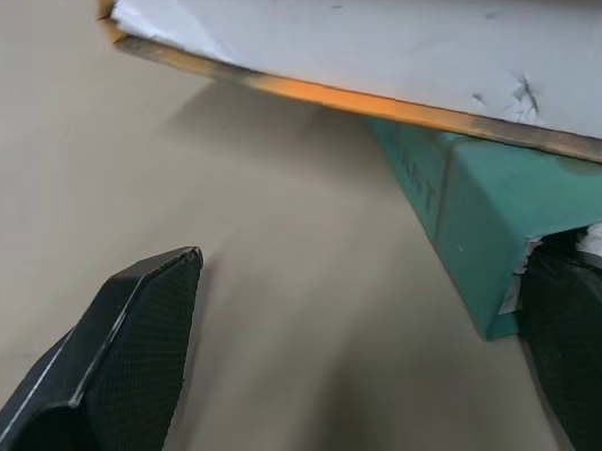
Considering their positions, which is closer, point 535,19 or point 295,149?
point 535,19

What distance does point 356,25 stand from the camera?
0.088 metres

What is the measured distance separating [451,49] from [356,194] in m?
0.054

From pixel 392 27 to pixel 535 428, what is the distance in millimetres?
81

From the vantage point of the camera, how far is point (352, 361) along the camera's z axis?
94 mm

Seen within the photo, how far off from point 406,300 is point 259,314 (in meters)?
0.034

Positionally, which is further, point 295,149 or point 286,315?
point 295,149

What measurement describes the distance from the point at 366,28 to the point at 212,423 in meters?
0.083

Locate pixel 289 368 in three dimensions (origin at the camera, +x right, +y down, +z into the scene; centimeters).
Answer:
(-0.2, 3.0, 9.4)

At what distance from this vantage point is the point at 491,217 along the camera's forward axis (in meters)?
0.081

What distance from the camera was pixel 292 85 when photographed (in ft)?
0.333

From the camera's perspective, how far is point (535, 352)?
85 millimetres

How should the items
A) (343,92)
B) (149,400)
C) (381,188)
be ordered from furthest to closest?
(381,188)
(343,92)
(149,400)

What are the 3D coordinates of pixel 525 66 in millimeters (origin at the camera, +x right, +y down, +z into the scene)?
(41, -29, 79)

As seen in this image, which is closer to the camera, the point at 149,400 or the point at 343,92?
the point at 149,400

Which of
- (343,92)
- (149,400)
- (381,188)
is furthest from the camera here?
(381,188)

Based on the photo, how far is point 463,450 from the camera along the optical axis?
0.080m

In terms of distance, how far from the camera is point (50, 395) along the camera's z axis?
2.29 inches

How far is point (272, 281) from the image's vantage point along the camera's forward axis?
0.110 metres

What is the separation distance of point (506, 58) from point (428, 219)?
0.139 ft

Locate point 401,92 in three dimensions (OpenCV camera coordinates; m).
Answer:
(0.021, -0.028, 0.092)

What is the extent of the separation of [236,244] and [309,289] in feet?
0.080

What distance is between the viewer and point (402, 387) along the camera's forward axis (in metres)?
0.090
